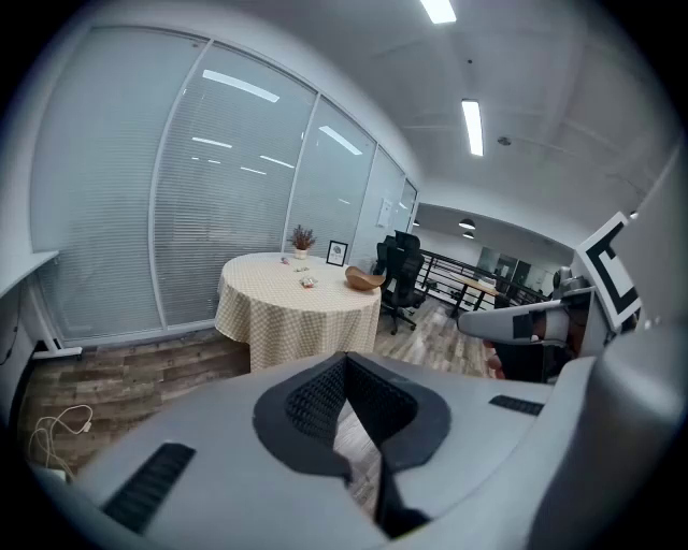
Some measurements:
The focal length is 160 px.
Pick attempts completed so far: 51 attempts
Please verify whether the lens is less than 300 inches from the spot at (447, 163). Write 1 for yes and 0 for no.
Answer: 1
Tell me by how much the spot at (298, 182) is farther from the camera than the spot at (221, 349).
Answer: about 13.7 inches
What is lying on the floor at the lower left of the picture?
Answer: A white cable
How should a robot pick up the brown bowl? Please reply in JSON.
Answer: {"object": "brown bowl", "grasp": "pinch the rim from above", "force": "gentle but firm", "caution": "keep it level and avoid knocking the picture frame nearby"}
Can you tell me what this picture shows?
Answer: A fisheye view past a grey robot gripper shows an office space with a cloth-covered round table, glass partitions with blinds, a black office chair and a wood-look floor.
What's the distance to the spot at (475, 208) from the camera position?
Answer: about 106.5 inches
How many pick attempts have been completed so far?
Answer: So far, 51 pick attempts have been completed.
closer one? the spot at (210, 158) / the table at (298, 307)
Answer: the table at (298, 307)
